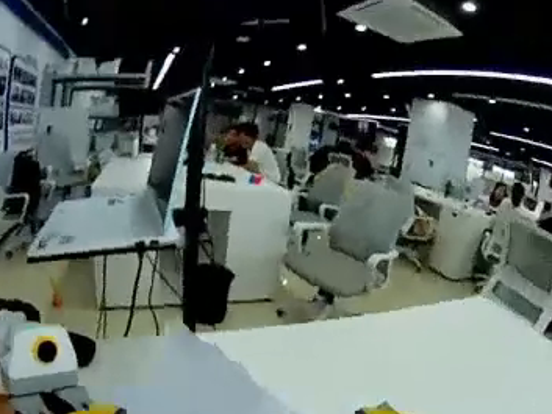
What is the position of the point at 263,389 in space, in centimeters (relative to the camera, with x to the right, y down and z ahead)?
(-1.3, 25.0, 40.3)

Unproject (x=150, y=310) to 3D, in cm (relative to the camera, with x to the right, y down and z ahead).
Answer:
(-76.9, 62.3, 185.0)

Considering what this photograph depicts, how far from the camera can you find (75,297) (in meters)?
1.904

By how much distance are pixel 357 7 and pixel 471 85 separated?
325.7 centimetres

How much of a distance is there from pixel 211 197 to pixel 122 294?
0.812 meters

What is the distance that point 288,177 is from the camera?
4193 mm

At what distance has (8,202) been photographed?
2.072 m

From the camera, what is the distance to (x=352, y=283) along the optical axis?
1.706 m

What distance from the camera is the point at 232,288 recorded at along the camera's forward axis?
208.9cm

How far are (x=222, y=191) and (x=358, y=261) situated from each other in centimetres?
95.6

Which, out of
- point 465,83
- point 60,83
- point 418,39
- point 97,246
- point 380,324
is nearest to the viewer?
point 97,246

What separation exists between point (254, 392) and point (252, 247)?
1.681 m

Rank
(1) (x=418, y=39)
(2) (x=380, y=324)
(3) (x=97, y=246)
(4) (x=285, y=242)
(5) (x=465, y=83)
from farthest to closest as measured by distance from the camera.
(5) (x=465, y=83) → (1) (x=418, y=39) → (4) (x=285, y=242) → (2) (x=380, y=324) → (3) (x=97, y=246)

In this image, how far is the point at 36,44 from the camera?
2.867m

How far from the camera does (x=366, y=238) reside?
1.980 m

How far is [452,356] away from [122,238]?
0.655 meters

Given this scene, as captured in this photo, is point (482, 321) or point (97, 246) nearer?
point (97, 246)

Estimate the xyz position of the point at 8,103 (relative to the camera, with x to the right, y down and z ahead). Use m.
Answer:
(-2.582, -1.197, 2.384)

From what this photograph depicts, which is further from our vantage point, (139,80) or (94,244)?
(139,80)

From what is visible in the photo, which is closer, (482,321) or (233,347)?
(233,347)

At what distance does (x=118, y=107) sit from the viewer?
4.250 metres

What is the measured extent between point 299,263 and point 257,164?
2.054 meters

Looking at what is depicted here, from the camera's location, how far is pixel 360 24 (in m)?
3.062
